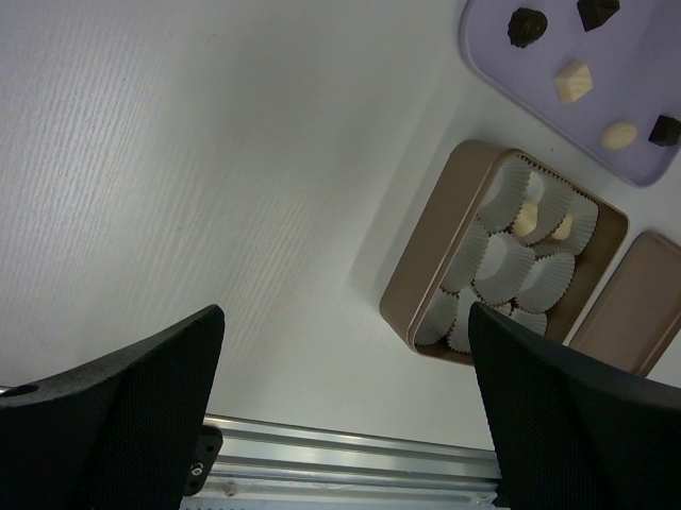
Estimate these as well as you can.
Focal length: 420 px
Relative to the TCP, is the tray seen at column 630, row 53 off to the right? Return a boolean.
True

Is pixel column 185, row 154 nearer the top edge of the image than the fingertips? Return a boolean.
True

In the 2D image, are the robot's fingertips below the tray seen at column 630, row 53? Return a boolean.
True

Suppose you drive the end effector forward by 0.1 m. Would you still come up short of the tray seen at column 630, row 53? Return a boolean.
True

